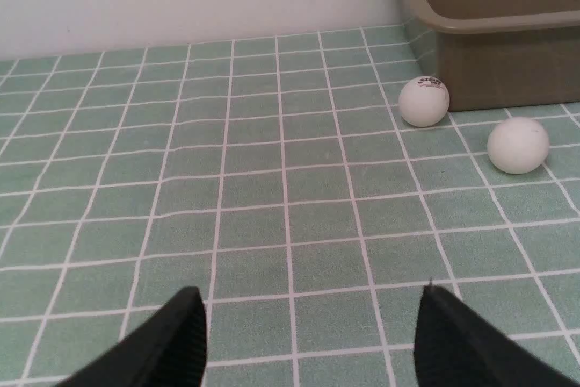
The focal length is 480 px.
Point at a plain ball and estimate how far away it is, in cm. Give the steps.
Location: (519, 138)
Edge pixels: (518, 117), (518, 173)
Apparent size = 173 − 117 = 56 px
Actual size ≈ 3.9 cm
Distance from the camera = focal length × actual size ÷ apparent size = 480 × 3.9 ÷ 56 = 33.4 cm
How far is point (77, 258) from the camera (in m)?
0.316
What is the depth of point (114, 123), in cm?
43.5
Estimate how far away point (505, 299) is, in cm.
27.5
